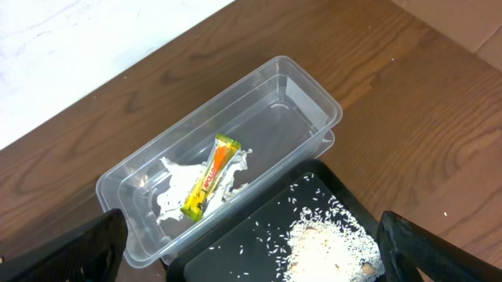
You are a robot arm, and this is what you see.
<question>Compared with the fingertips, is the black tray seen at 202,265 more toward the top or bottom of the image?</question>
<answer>The black tray seen at 202,265 is closer to the bottom edge than the fingertips.</answer>
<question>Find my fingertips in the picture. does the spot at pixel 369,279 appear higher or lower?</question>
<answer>The spot at pixel 369,279 is lower in the picture.</answer>
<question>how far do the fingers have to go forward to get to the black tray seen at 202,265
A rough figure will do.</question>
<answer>About 19 centimetres, forward only.</answer>
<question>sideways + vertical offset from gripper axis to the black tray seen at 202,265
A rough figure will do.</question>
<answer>Shift 7 centimetres left and 25 centimetres down.</answer>
